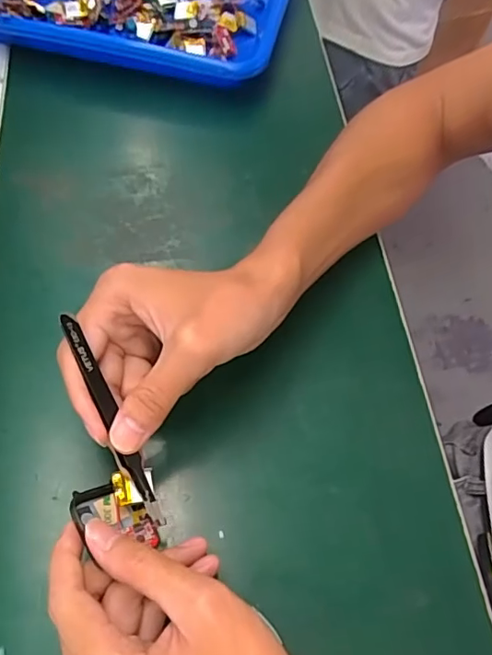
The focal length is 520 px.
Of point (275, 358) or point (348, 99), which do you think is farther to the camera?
point (348, 99)

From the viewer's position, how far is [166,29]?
0.52 meters

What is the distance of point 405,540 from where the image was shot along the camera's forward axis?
11.73 inches

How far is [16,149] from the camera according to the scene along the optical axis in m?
0.44

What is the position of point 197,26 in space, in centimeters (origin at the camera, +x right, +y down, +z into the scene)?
(-4.9, -26.5, 51.5)

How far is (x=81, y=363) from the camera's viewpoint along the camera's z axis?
25.9 cm

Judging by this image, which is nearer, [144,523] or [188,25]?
[144,523]

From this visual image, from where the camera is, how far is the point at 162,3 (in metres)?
0.54

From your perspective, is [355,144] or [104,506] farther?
[355,144]

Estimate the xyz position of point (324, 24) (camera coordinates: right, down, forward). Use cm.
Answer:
(10.1, -41.5, 82.9)

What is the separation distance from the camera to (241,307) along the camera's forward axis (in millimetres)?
273

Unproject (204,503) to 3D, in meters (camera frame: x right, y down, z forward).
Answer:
(-0.026, 0.106, 0.294)

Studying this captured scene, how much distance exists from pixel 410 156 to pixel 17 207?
285mm

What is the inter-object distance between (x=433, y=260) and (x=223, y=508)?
1.25m

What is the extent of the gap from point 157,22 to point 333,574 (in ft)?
1.64

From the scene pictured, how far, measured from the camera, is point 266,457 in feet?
1.03

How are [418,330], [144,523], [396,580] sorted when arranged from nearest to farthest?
[144,523], [396,580], [418,330]

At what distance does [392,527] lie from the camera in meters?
0.30

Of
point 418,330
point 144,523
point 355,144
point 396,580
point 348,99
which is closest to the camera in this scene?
point 144,523

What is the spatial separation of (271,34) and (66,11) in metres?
0.19

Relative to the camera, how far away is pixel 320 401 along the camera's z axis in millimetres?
342

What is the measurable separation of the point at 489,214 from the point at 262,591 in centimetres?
139.0

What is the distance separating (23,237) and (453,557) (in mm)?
355
